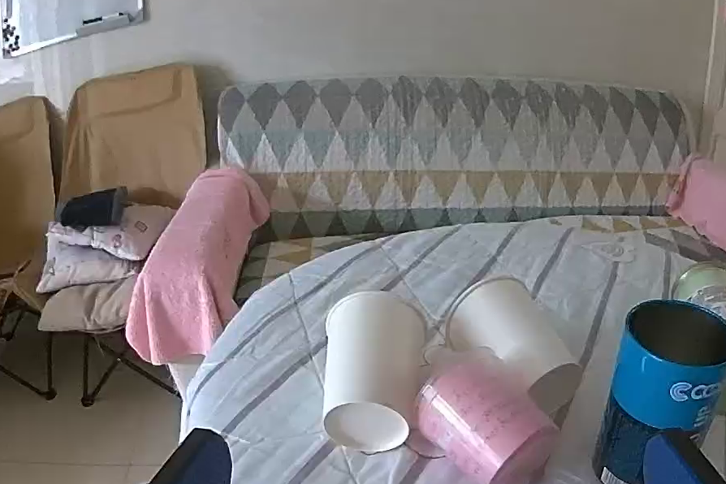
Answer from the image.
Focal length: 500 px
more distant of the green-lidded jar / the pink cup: the green-lidded jar
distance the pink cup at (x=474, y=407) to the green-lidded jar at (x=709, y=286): 24.0 cm
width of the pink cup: 5.7 cm
